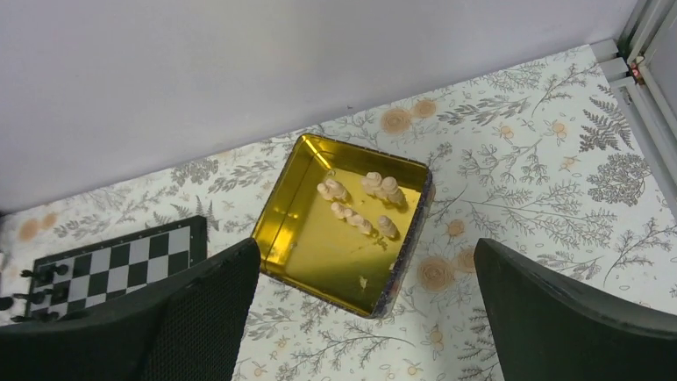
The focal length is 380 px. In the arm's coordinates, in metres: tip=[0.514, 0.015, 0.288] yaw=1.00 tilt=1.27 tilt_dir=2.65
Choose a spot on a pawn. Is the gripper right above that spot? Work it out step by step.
Pawn: at (388, 229)
Going straight down, the gripper lands at: (437, 313)
Gap right in the picture ≈ -0.047 m
Gap up in the picture ≈ 0.091 m
Picture right, in the arm's axes = (cos(yaw), sin(yaw)) = (cos(1.00), sin(1.00)) = (0.540, 0.841)
Picture up, in the arm's axes = (-sin(yaw), cos(yaw)) = (-0.841, 0.540)
Move = gap right × picture right + gap up × picture up = -0.047 × (0.540, 0.841) + 0.091 × (-0.841, 0.540) = (-0.102, 0.010) m
Target = tip + move = (0.514, 0.015) + (-0.102, 0.010) = (0.412, 0.025) m
Distance to move = √((-0.102)² + 0.010²) = 0.102 m
Lined up (within 0.02 m)? 0.102 ≥ 0.02, so no
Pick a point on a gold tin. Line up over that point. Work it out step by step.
Gold tin: at (342, 264)
Going straight down, the gripper lands at: (437, 313)
Gap right in the picture ≈ -0.107 m
Gap up in the picture ≈ 0.058 m
Picture right, in the arm's axes = (cos(yaw), sin(yaw)) = (cos(1.00), sin(1.00)) = (0.540, 0.841)
Picture up, in the arm's axes = (-sin(yaw), cos(yaw)) = (-0.841, 0.540)
Move = gap right × picture right + gap up × picture up = -0.107 × (0.540, 0.841) + 0.058 × (-0.841, 0.540) = (-0.107, -0.059) m
Target = tip + move = (0.514, 0.015) + (-0.107, -0.059) = (0.407, -0.044) m
Distance to move = √((-0.107)² + (-0.059)²) = 0.122 m
Already lined up (within 0.02 m)? 0.122 ≥ 0.02, so no
